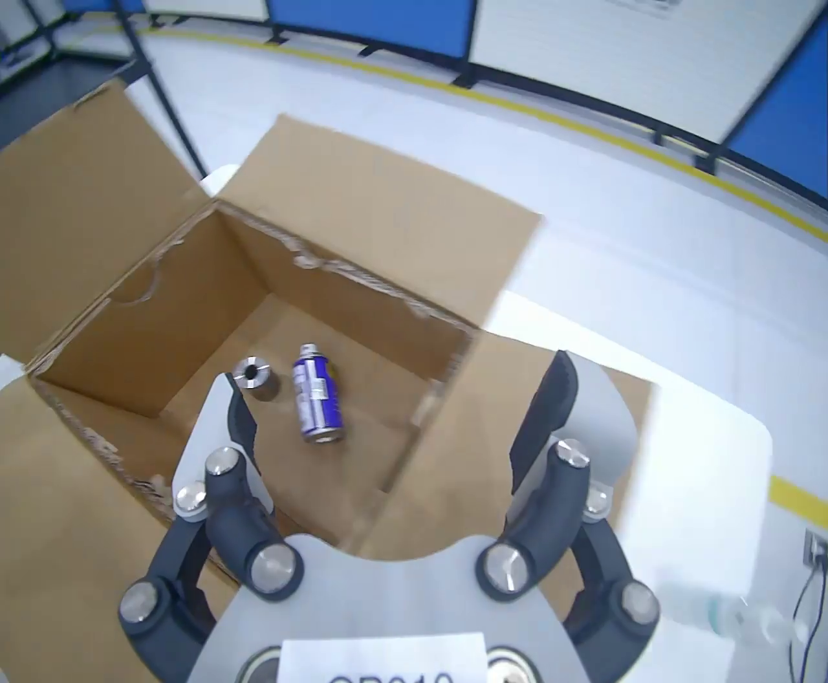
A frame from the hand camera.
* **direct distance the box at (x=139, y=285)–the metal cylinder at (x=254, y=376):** 5.6 in
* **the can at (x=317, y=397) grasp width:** 1.7 in
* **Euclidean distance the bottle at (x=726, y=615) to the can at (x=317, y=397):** 16.7 in
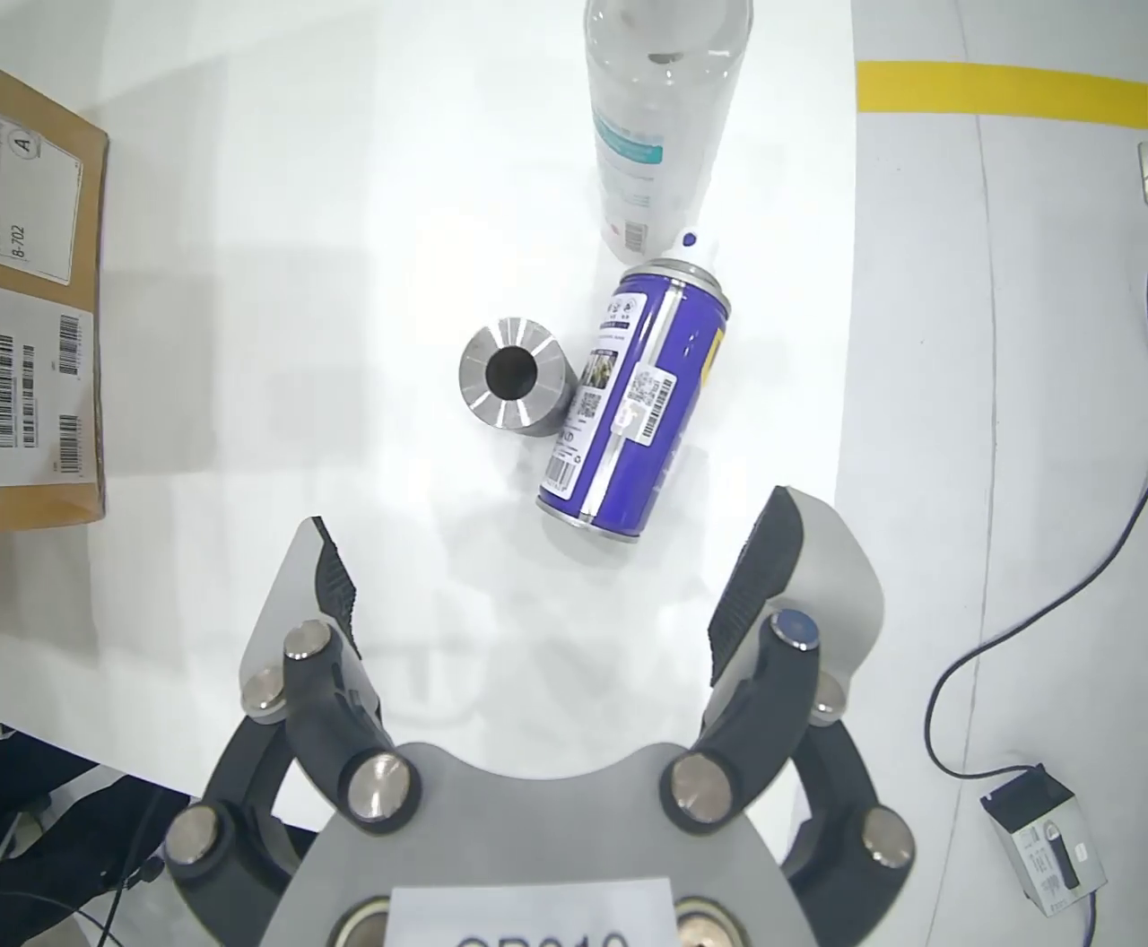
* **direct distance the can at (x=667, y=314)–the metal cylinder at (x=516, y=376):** 2.3 in
